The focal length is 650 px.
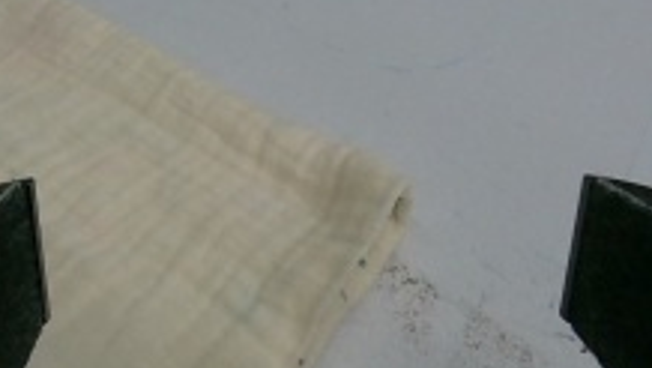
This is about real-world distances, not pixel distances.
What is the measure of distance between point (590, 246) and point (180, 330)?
0.335 ft

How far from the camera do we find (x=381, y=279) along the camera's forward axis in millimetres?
186

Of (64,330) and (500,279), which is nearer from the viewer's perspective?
(64,330)

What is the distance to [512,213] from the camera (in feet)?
0.706

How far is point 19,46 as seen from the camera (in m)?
0.229

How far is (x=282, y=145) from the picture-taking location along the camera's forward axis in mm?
215

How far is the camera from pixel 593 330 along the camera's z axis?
0.098 metres

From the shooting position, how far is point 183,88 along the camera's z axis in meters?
0.228

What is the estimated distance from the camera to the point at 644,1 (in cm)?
33.5

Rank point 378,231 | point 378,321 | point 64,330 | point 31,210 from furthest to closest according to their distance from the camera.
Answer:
point 378,231, point 378,321, point 64,330, point 31,210

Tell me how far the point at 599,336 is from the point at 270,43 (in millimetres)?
188

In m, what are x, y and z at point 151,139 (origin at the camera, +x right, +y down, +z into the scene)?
(-0.058, -0.015, 0.208)

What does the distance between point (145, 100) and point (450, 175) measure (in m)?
0.106

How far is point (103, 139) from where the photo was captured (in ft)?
0.668

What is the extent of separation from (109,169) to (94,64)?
5.5 centimetres

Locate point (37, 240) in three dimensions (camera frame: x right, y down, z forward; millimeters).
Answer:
(-45, 9, 96)

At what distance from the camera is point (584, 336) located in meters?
0.100

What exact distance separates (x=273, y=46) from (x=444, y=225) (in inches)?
3.95

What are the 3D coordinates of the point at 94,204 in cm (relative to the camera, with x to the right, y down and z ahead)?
(-6.8, 0.6, 18.4)

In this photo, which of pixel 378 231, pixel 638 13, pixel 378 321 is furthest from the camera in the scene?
pixel 638 13

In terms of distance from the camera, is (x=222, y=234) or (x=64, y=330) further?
(x=222, y=234)

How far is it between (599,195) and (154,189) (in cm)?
13.2

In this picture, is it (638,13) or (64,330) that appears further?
(638,13)
